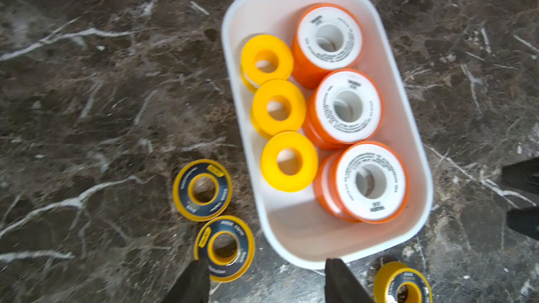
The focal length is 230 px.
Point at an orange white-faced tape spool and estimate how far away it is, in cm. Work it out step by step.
Position in the image: (327, 44)
Endpoints: (294, 59), (356, 20)
Size in pixels = √((356 - 294)² + (59 - 20)²) = 73 px
True size ≈ 7.6 cm
Depth = focal length × true size / size in pixels = 230 × 7.6 / 73 = 23.9 cm
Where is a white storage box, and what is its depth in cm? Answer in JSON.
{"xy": [308, 237], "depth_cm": 24.1}
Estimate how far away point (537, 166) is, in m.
0.183
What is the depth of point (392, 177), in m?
0.225
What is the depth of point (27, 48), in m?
0.248
